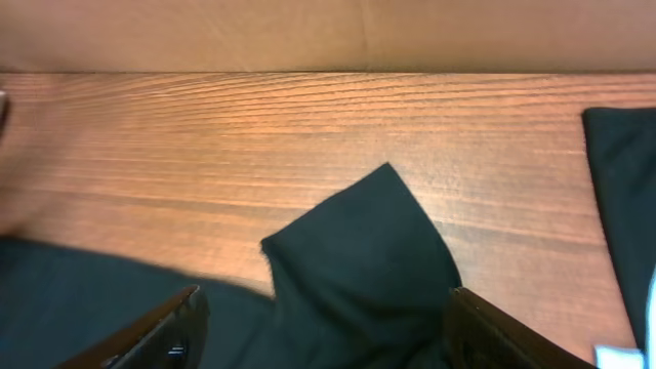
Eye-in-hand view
Q1. How much more forward travel do the fingers need to be level with the dark fabric at (x=620, y=128)?
A1. 8.7 inches

Q2. Is the dark fabric at (x=620, y=128) leftwards compared to the claw?
A2. No

